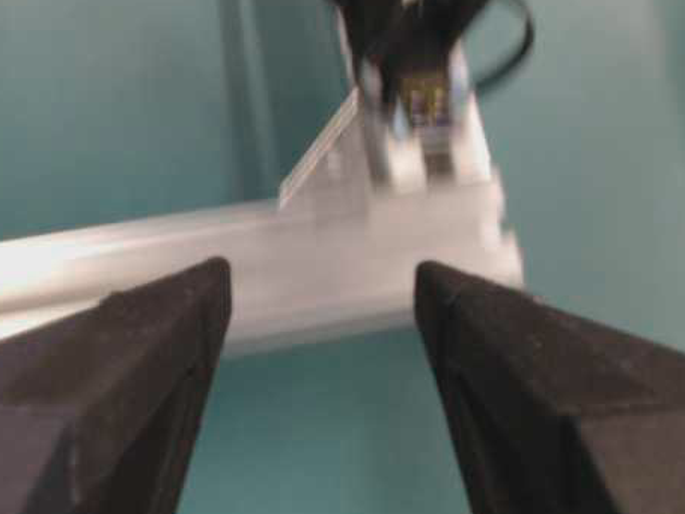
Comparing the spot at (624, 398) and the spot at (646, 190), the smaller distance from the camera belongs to the spot at (624, 398).
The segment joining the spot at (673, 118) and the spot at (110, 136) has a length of 17.7 cm.
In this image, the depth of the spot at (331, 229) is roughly 25.4 cm.
